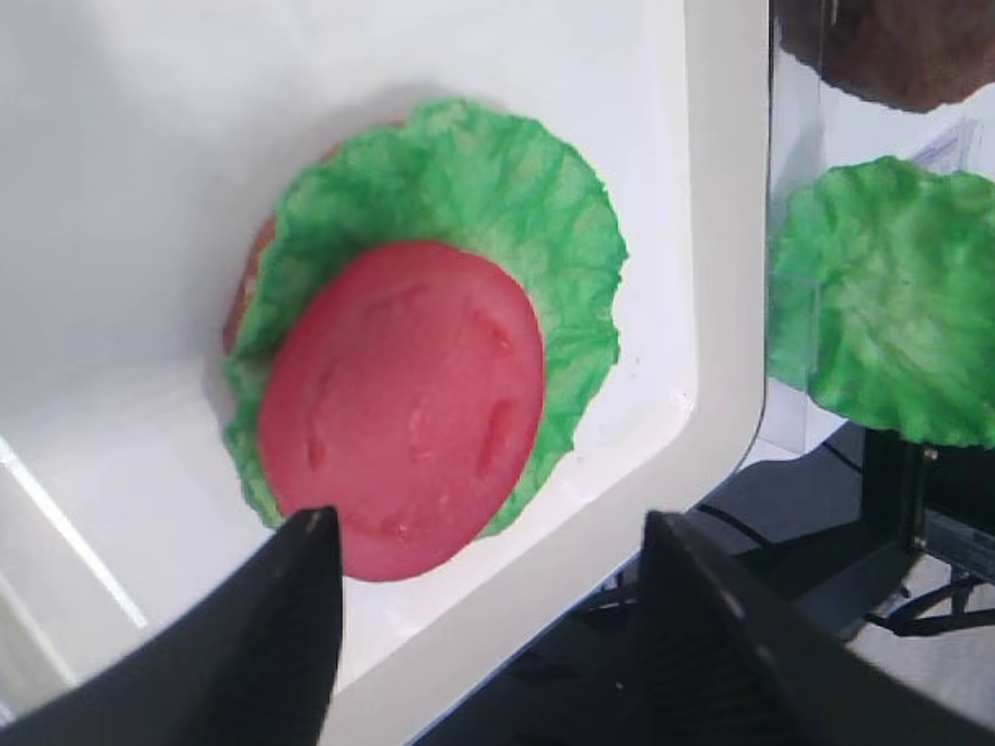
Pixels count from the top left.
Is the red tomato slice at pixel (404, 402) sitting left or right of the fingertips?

left

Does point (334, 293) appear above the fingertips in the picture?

yes

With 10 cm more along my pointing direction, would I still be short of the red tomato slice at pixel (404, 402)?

no

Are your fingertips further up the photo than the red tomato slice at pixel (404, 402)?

no

